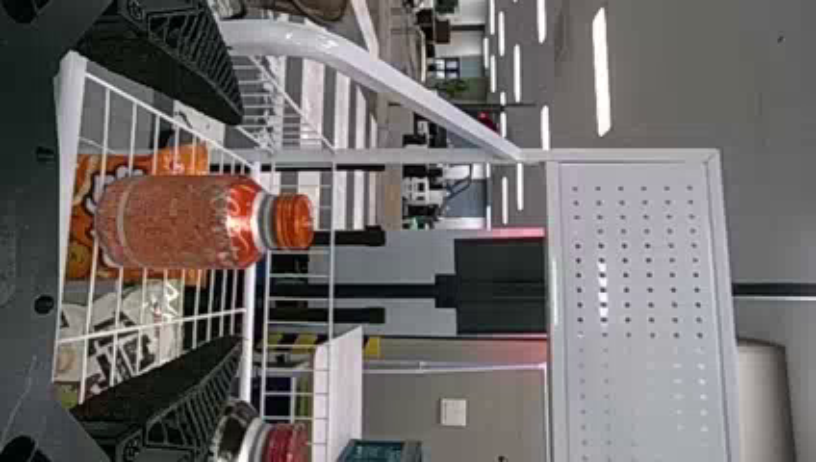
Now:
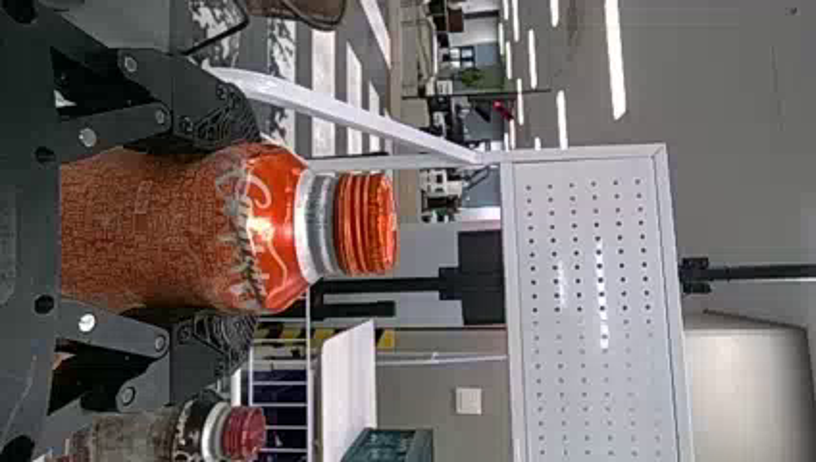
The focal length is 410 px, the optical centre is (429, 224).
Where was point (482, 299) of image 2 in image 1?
[480, 308]
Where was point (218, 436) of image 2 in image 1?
[258, 458]
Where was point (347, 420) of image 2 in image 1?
[334, 430]
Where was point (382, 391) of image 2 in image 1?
[365, 401]
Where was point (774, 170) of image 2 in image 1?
[757, 190]
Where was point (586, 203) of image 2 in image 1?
[635, 207]
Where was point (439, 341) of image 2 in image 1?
[426, 350]
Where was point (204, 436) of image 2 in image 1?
[241, 458]
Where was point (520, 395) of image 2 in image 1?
[563, 411]
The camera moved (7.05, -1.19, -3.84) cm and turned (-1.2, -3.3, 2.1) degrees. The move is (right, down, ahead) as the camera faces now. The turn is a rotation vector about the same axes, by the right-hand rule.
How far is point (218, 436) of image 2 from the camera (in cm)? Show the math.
Same point in image 1: (258, 458)
Lens distortion: small
Without the rotation = (258, 458) rotated by (1.2, 3.3, -2.1) degrees = (295, 447)
Disparity in x = 295 − 218 = 77 px
Pixels from centre = 295 − 429 = -134 px
Depth = (focal length × move right − pixels from centre × move ahead) ÷ disparity = (410 × 7.05 − (-134) × (-3.84)) ÷ 77 = (2890.5 − 514.56) ÷ 77 = 2375.94 ÷ 77 = 30.9 cm
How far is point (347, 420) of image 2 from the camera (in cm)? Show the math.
Same point in image 1: (334, 430)
Lens distortion: small
Without the rotation = (334, 430) rotated by (1.2, 3.3, -2.1) degrees = (367, 420)
Disparity in x = 367 − 347 = 20 px
Pixels from centre = 367 − 429 = -62 px
Depth = (focal length × move right − pixels from centre × move ahead) ÷ disparity = (410 × 7.05 − (-62) × (-3.84)) ÷ 20 = (2890.5 − 238.08) ÷ 20 = 2652.42 ÷ 20 = 132.6 cm
